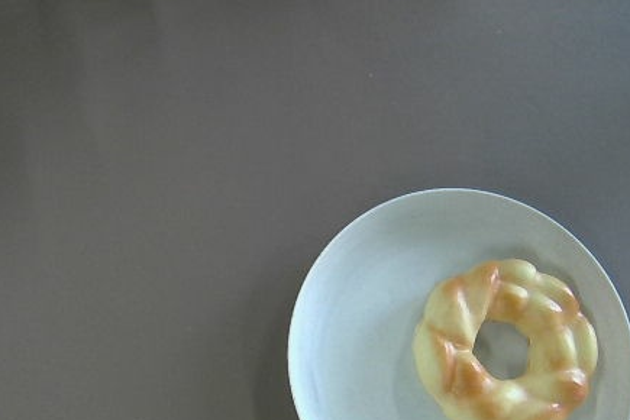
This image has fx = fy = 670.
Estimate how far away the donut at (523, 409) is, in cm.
40.7
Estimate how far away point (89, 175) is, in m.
0.414
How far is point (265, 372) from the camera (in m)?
0.397
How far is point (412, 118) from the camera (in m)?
0.429
